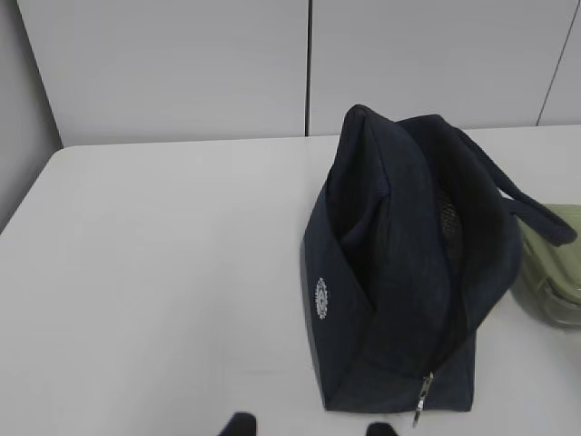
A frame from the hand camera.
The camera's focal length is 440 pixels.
Q: In terms of distance to the camera, which is greater: the spot at x=502, y=165 or the spot at x=197, y=312?
A: the spot at x=502, y=165
Q: Compare the depth of the spot at x=492, y=413 and the spot at x=100, y=105. Which is farther?
A: the spot at x=100, y=105
Q: Tell me the distance between the camera and the spot at x=459, y=387. Measure in cm.
A: 35.7 centimeters
Q: Along the viewing direction, how far away is the spot at x=95, y=401 (cm)?
A: 37.8 centimeters
Q: How far away does the spot at x=309, y=305 sit from the point where this was shot (cm)?
A: 44.2 centimeters
